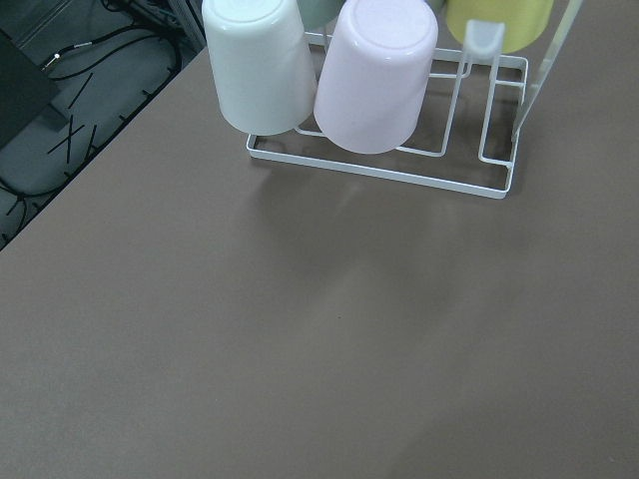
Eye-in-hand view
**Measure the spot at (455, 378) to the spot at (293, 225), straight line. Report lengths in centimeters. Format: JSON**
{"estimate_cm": 18.0}

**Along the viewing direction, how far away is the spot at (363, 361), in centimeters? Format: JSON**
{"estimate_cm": 36.0}

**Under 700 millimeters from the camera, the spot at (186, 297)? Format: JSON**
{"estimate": true}

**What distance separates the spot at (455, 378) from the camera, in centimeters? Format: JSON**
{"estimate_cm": 34.8}

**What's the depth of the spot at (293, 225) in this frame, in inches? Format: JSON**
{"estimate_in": 15.8}

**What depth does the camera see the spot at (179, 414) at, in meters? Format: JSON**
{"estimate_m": 0.365}

